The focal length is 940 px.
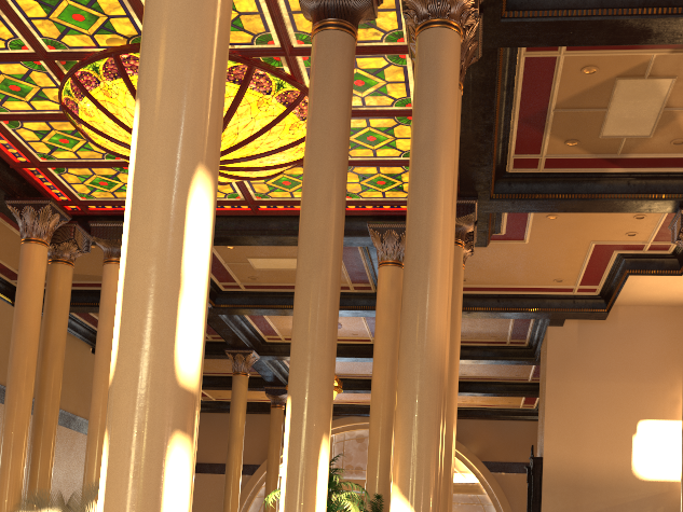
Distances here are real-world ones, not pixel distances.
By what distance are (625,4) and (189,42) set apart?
18.2ft

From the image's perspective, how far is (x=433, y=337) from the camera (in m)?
6.92

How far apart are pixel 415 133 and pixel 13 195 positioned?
747 centimetres

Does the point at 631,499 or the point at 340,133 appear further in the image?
the point at 631,499

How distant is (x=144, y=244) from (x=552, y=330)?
14.8 m

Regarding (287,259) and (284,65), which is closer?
(284,65)

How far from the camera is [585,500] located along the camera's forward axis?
1651cm

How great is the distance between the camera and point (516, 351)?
20461mm

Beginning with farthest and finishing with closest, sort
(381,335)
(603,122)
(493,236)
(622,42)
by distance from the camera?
(493,236), (381,335), (603,122), (622,42)

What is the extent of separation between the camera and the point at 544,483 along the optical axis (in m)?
16.7

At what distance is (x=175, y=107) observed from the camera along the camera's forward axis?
3841 mm

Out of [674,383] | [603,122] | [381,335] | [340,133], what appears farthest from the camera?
[674,383]

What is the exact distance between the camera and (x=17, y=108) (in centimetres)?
1130

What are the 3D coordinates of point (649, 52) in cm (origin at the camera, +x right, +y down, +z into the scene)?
(290, -189, 946)

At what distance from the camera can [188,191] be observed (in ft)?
12.3

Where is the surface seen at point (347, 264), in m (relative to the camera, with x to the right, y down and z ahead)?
(0.11, 0.16, 15.90)

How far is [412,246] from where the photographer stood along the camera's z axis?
719 centimetres

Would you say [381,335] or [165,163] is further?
[381,335]

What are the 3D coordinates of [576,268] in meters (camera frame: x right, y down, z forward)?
(3.83, 0.22, 15.48)

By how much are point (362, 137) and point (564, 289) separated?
6.53 metres

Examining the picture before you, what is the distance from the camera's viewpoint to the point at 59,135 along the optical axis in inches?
468

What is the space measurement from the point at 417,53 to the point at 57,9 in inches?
144

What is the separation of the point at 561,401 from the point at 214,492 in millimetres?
14794
